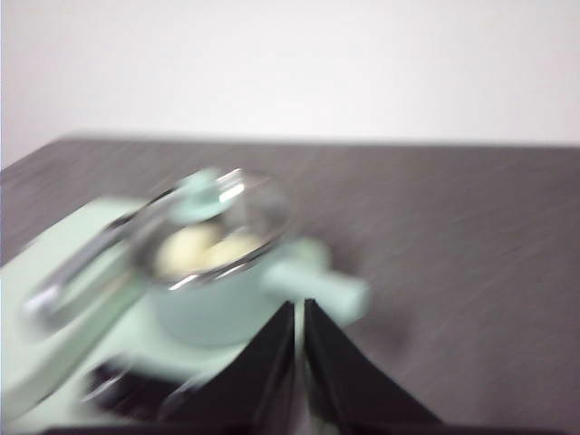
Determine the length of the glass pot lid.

about 151 mm

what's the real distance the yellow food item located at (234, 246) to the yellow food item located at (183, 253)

about 49 mm

